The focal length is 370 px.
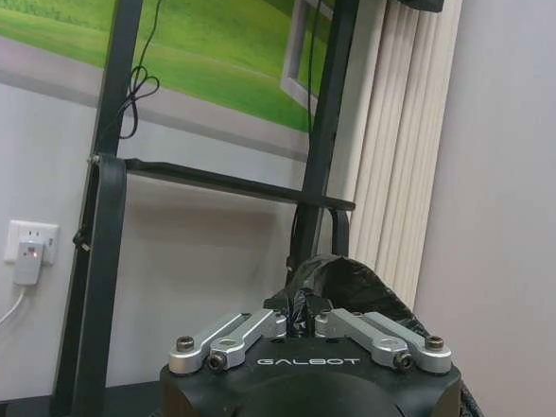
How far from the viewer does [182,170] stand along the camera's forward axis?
60.4 centimetres

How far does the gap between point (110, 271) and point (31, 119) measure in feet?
1.298

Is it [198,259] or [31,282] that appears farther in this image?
[198,259]

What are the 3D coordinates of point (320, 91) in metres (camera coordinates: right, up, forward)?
(0.113, 0.315, 1.010)

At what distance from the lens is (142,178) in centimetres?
86.1

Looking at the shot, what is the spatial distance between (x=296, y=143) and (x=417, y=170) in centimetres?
39.5

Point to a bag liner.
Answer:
(352, 284)

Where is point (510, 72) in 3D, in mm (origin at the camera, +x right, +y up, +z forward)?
(683, 401, 1099)

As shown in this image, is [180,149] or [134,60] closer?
[134,60]

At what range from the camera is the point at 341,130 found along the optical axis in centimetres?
109.2

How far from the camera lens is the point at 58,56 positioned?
2.478 feet

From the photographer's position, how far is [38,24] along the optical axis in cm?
73.3

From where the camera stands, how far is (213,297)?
992 mm

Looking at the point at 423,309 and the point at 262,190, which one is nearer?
the point at 262,190

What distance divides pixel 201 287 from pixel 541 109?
3.413 feet

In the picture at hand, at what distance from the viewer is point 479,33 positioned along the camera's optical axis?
46.79 inches

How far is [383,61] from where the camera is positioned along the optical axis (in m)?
1.056

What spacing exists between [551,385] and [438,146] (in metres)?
0.748
